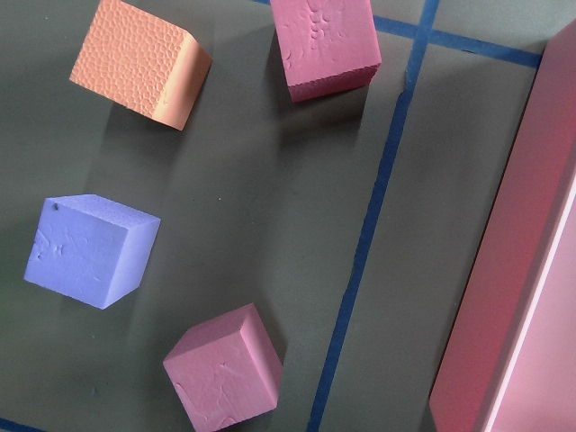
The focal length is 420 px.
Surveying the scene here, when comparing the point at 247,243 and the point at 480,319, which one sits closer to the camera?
the point at 480,319

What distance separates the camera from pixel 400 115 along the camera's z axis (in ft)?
1.033

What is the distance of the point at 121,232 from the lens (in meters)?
0.279

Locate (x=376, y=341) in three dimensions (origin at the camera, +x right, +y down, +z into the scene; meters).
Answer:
(0.070, 0.101, 0.332)

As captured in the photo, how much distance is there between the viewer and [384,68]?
1.026ft

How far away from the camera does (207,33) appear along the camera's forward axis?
12.58 inches

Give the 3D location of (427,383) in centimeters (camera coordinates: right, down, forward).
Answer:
(11.0, 13.5, 33.2)

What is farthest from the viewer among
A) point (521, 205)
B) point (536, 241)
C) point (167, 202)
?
point (167, 202)

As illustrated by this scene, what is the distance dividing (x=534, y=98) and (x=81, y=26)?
0.346 m

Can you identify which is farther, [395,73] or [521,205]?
[395,73]

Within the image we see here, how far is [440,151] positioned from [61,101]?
0.984ft

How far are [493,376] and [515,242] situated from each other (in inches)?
3.29

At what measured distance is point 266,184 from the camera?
1.071 ft

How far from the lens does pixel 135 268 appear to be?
1.042ft

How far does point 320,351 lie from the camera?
33.6 cm

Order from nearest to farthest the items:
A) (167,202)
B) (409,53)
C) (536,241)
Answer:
(536,241), (409,53), (167,202)

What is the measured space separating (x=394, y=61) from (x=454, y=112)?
59mm

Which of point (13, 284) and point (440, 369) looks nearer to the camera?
point (440, 369)

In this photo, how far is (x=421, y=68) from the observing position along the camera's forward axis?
31.1 centimetres

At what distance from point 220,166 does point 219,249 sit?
0.067 m

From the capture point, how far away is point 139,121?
0.329 m

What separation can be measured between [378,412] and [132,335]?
8.31 inches

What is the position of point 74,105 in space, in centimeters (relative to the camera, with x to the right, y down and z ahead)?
(-17.1, -8.7, 33.2)
